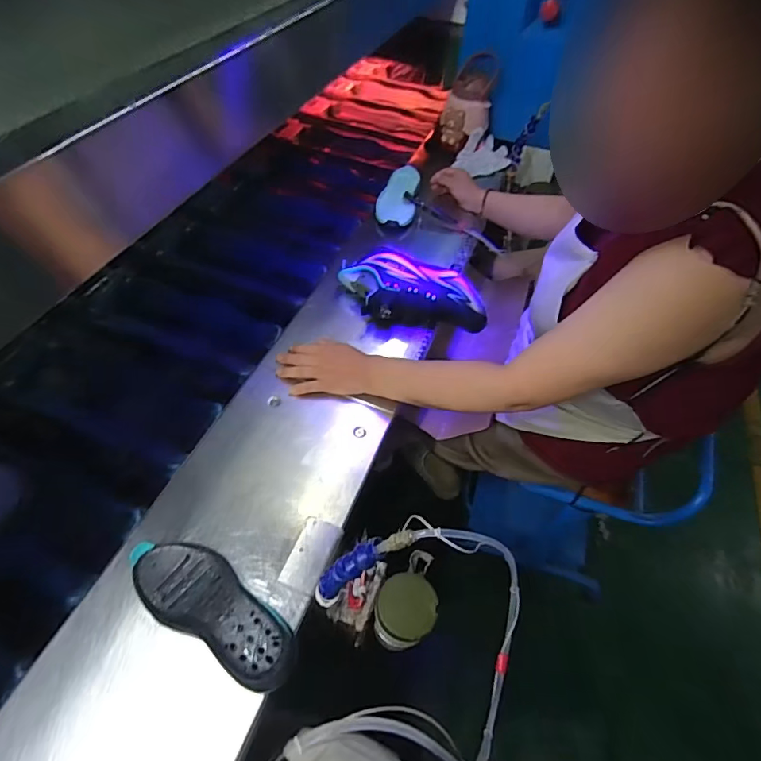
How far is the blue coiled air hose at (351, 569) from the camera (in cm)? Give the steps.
Edges: (316, 594), (380, 541)
Actual size ~ 8.6 cm
Size in pixels = sqrt((380 - 316)**2 + (594 - 541)**2) = 83 px
Focal length ~ 460 px
Depth = focal length * actual size / size in pixels = 460 * 8.6 / 83 = 47.7 cm
